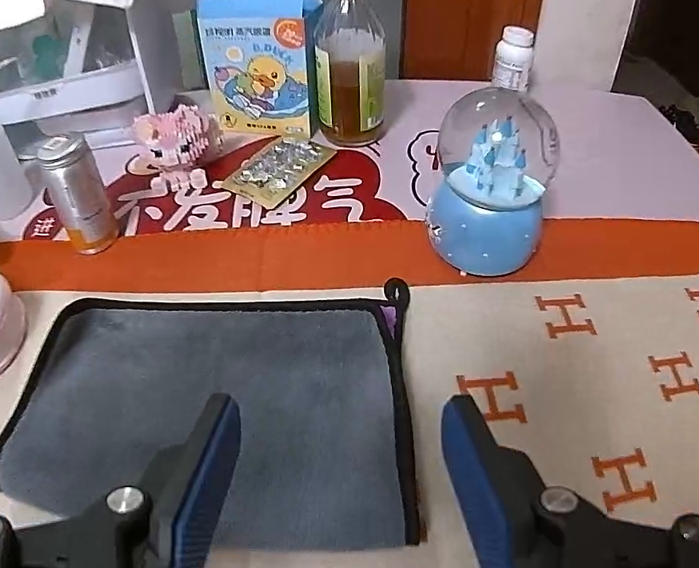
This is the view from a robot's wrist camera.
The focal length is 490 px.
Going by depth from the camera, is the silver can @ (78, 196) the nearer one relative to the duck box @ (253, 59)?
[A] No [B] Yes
B
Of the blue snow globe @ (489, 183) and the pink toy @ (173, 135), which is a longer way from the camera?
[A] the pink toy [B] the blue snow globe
A
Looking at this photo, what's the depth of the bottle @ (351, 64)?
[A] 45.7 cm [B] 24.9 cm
A
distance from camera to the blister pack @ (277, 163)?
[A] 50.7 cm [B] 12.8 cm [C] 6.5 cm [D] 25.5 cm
A
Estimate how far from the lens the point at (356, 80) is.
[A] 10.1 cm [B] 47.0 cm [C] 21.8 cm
B
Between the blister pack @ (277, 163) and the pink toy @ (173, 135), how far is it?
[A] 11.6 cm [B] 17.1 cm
A
